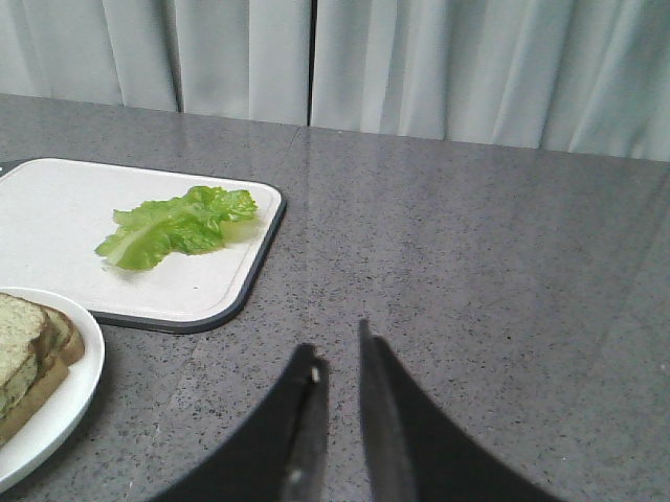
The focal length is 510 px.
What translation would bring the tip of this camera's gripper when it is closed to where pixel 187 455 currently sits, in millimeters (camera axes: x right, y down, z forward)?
(-88, 96, 190)

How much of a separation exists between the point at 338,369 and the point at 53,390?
186 mm

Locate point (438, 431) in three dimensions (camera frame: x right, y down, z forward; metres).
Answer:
(0.016, 0.028, 0.077)

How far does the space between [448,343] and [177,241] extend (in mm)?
257

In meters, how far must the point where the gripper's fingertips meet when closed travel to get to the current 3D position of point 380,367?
0.022

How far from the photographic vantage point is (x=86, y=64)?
2.495 ft

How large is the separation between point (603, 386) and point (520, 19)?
0.475 m

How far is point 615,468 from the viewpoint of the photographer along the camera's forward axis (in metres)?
0.318

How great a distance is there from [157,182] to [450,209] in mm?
332

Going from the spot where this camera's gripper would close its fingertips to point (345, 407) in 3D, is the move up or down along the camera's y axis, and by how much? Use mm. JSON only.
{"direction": "down", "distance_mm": 80}

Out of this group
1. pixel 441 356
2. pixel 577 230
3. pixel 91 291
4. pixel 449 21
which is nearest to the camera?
pixel 441 356

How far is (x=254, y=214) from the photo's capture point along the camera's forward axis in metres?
0.534

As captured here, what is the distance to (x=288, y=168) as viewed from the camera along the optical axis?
0.645m

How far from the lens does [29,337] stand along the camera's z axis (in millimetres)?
324

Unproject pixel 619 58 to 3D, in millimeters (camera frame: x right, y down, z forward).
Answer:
(363, -229, 657)

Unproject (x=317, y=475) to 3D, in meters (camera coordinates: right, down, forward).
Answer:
(-0.003, 0.043, 0.094)

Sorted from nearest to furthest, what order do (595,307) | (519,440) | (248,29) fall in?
(519,440), (595,307), (248,29)

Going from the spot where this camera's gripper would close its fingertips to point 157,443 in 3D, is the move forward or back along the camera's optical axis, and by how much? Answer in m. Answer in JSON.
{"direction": "forward", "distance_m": 0.195}

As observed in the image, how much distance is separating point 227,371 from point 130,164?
14.31 inches

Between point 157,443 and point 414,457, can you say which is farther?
point 157,443

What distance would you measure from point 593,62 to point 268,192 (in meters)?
0.460

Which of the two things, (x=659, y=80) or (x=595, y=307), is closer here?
(x=595, y=307)

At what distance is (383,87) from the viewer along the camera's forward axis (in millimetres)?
730

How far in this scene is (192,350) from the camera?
377 millimetres

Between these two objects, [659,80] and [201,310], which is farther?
[659,80]

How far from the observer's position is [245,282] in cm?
43.6

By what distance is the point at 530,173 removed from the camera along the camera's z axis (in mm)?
680
